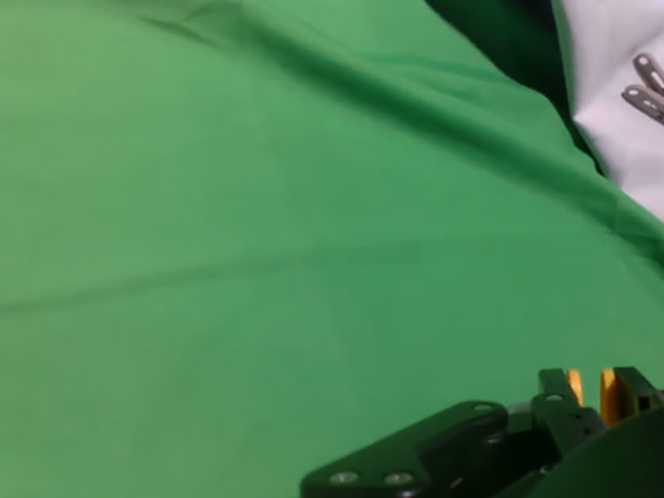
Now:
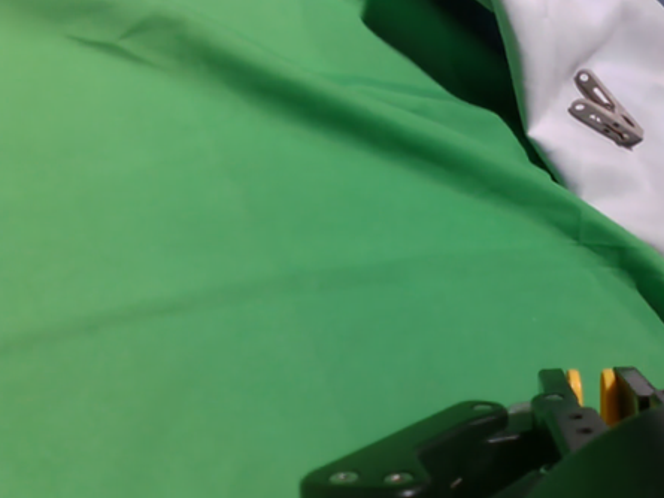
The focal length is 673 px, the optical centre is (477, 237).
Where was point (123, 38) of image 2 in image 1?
[187, 19]
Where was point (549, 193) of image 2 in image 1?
[587, 181]
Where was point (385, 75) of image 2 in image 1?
[437, 54]
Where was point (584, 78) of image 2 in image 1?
[643, 61]
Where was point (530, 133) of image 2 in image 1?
[576, 118]
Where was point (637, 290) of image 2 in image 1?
out of view
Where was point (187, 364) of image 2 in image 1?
[218, 328]
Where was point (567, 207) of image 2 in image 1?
[604, 197]
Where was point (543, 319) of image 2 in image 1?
[564, 306]
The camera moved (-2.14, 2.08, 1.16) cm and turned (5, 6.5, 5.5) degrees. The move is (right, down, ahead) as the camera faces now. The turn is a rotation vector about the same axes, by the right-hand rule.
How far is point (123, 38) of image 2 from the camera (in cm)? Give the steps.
Match in image 1: (187, 19)
Lens distortion: small
Without the rotation = (187, 19) rotated by (-5, -6.5, -5.5) degrees = (82, 105)
Shift in y = 105 - 38 = 67 px
Pixels from centre = 105 - 237 = -132 px
Depth = (focal length * move down - pixels from centre * move ahead) / shift = (673 * 2.08 - (-132) * 1.16) / 67 = (1399.84 - (-153.12)) / 67 = 1552.96 / 67 = 23.2 cm
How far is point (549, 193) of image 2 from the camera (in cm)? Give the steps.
Match in image 1: (587, 181)
Lens distortion: small
Without the rotation = (587, 181) rotated by (-5, -6.5, -5.5) degrees = (507, 234)
Shift in x = 507 - 549 = -42 px
Pixels from centre = 507 - 477 = 30 px
Depth = (focal length * move right - pixels from centre * move ahead) / shift = (673 * (-2.14) - 30 * 1.16) / (-42) = (-1440.22 - 34.8) / (-42) = -1475.02 / (-42) = 35.1 cm
